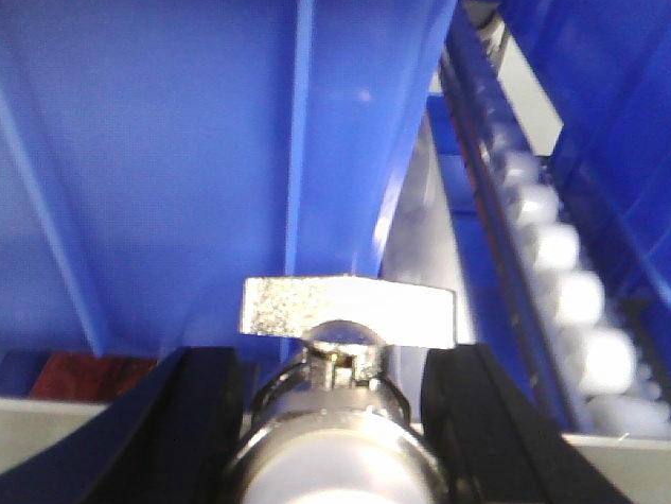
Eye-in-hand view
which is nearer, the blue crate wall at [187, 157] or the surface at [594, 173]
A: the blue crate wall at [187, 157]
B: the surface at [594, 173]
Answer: A
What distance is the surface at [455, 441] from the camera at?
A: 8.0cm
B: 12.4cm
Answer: A
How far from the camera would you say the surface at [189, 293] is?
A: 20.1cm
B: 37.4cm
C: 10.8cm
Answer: A
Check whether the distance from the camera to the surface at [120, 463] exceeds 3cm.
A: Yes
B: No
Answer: A
